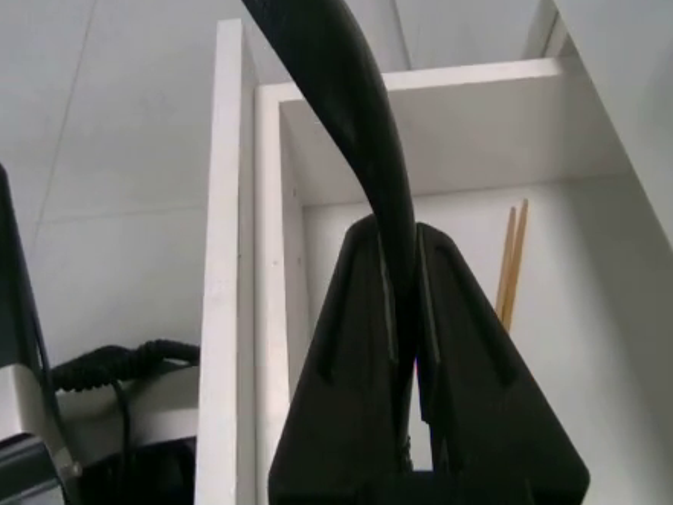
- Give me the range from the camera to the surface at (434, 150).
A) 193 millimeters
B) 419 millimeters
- B
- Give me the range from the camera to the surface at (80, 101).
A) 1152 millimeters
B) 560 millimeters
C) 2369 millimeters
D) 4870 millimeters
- A
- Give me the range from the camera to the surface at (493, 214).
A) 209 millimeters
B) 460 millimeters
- B
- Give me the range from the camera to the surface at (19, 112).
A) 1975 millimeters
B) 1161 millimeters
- B
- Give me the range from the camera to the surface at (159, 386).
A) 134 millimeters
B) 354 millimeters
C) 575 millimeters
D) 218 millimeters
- C
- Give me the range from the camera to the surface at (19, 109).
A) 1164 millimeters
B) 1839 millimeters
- A
